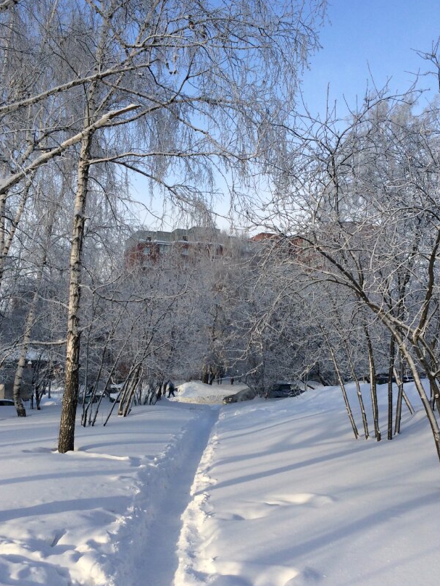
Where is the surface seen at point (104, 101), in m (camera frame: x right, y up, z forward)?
(-1.74, 2.87, 7.33)

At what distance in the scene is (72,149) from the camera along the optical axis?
8335 millimetres

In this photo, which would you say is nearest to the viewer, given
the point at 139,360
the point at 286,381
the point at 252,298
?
the point at 252,298

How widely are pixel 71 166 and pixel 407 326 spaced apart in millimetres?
6314

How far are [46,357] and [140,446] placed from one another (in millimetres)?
12759

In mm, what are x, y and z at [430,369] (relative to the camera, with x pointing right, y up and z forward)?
(2340, -845, 5379)

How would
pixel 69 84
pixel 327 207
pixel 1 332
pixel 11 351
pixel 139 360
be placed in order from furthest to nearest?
pixel 1 332
pixel 139 360
pixel 11 351
pixel 327 207
pixel 69 84

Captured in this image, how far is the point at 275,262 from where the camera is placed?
6.18 metres

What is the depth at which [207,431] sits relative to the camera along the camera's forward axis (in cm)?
1548

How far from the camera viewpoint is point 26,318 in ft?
58.0

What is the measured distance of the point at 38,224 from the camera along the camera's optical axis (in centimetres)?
947

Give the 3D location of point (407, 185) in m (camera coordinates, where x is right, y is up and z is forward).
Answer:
(1.84, 1.06, 4.79)

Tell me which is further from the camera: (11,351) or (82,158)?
(11,351)

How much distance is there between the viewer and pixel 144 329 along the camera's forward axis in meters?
16.4

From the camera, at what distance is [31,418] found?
1598cm

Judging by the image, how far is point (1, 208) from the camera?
7.29 meters

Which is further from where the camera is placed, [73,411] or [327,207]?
[73,411]

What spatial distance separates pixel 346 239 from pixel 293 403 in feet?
57.7

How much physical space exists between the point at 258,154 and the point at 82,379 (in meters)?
21.4

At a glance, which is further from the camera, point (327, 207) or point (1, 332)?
point (1, 332)

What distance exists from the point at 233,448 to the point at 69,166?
6694mm

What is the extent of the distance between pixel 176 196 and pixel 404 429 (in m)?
6.17

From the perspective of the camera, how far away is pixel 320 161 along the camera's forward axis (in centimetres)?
571
